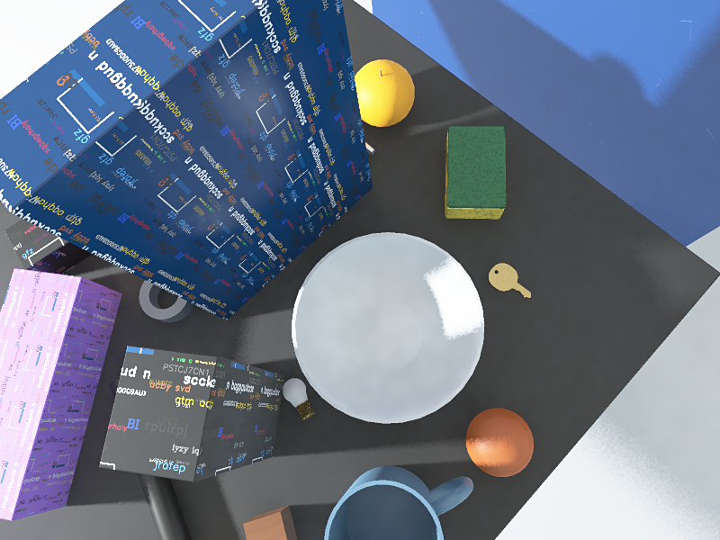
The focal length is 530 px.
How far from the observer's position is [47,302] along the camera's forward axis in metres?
0.497

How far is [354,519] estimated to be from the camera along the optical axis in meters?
0.489

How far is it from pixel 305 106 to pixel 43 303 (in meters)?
0.322

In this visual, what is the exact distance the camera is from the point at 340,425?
20.31 inches

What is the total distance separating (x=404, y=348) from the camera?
20.68 inches

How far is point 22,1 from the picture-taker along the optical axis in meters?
1.624

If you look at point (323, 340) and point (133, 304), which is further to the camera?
point (133, 304)

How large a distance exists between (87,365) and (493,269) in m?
0.416

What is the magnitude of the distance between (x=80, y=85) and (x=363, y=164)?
0.283 metres

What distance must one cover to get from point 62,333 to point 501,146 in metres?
0.456

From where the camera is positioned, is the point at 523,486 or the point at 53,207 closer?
the point at 53,207

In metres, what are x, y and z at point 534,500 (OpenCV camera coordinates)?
(0.373, 0.494, 1.139)

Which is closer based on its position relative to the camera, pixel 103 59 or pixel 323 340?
pixel 103 59

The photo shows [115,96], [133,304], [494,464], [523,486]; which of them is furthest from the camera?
[133,304]

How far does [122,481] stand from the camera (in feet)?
1.709

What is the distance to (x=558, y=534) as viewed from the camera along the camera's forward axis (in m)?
1.119

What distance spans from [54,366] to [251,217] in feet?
0.769

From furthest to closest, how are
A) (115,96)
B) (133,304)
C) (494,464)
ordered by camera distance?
(133,304) → (494,464) → (115,96)

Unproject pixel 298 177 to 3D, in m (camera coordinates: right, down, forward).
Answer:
(-0.051, -0.076, 0.437)

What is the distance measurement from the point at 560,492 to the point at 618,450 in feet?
0.515

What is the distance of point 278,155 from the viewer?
39.0 cm

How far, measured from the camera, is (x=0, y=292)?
0.585m

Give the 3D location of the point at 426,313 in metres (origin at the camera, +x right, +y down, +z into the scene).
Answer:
(0.066, 0.043, 0.530)
